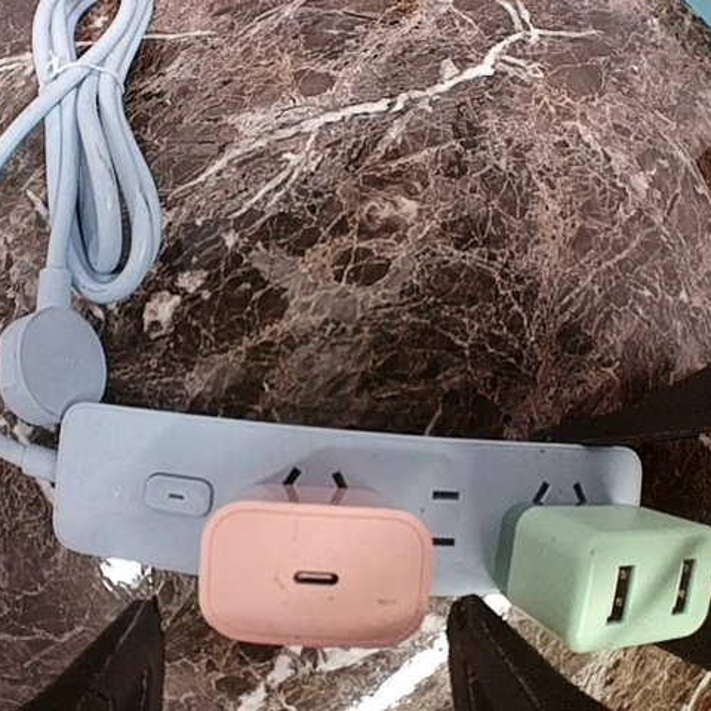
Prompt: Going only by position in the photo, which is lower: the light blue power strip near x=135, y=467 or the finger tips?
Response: The finger tips

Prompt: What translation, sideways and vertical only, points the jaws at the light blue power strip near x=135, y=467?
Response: Left by 5 centimeters, then up by 1 centimeter

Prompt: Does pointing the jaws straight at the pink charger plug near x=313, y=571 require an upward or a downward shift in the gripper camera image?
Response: Up

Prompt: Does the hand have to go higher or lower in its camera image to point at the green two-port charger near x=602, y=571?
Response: Up

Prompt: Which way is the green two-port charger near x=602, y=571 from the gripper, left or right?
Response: Right

